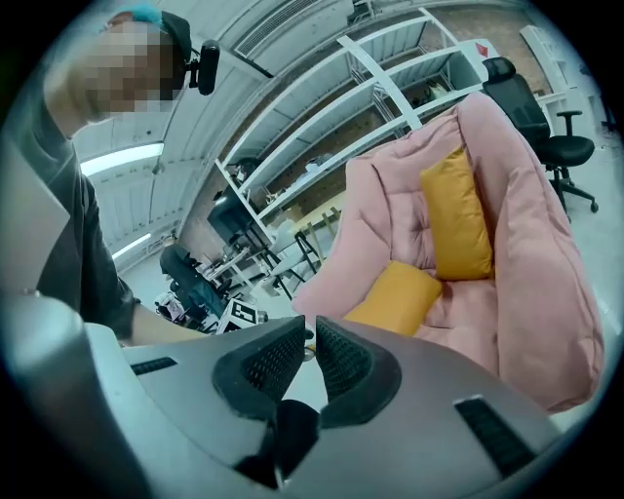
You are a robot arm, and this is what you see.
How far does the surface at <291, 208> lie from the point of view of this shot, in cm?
Close to 182.1 cm.
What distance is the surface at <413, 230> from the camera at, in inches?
Depth: 19.3 in.
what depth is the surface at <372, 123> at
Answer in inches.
57.1 in, roughly.
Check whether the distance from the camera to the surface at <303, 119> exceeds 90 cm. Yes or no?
Yes
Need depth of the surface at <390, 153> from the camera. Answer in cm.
Depth: 49.2 cm.
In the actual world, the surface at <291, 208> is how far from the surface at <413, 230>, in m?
approx 1.539 m
